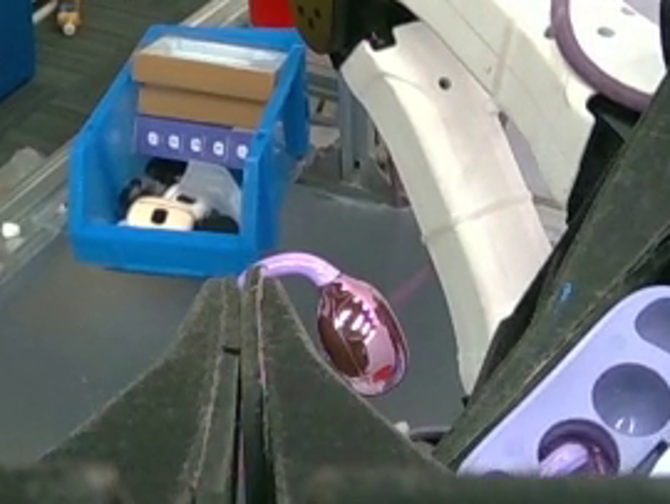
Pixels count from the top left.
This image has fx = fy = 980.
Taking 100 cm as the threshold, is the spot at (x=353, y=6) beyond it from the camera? No
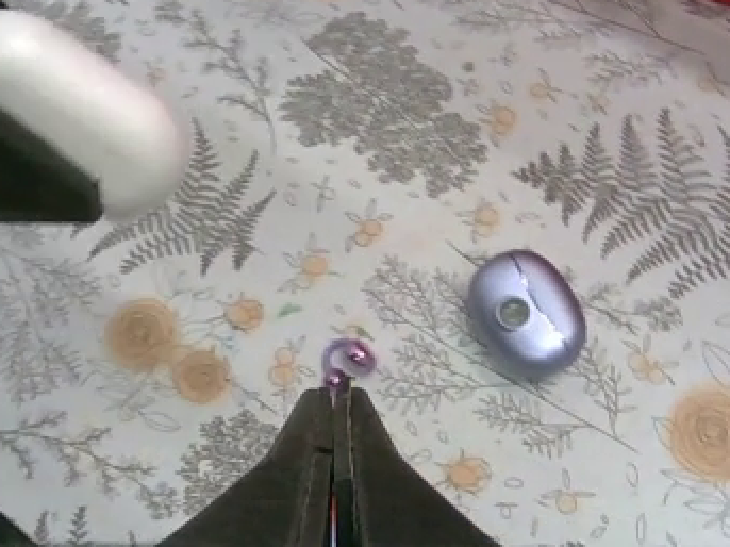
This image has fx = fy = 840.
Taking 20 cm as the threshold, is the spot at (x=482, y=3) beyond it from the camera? Yes
